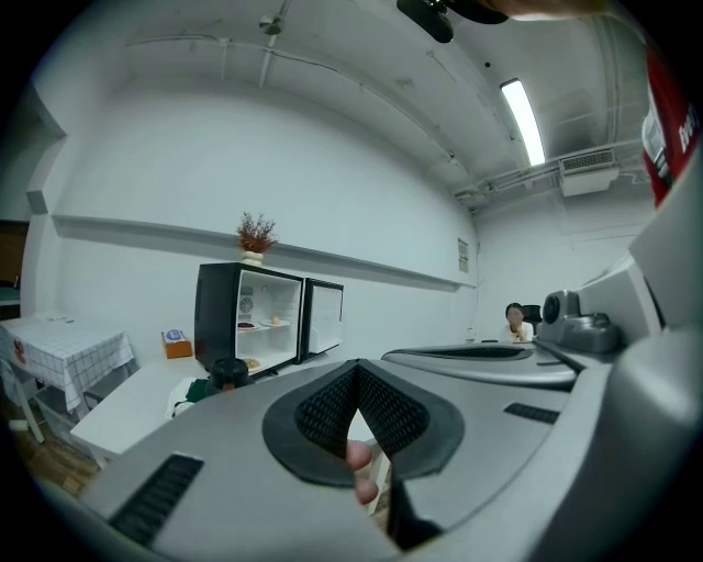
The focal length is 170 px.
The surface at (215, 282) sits 1.8 ft from the camera.
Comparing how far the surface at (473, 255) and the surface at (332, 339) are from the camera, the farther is the surface at (473, 255).
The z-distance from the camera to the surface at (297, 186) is 3.8 ft.
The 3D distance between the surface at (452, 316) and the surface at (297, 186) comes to 9.1 ft.
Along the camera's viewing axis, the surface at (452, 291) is 8.2 ft out.
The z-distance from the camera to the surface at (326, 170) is 4.3 ft.
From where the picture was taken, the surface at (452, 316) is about 8.0 ft away.
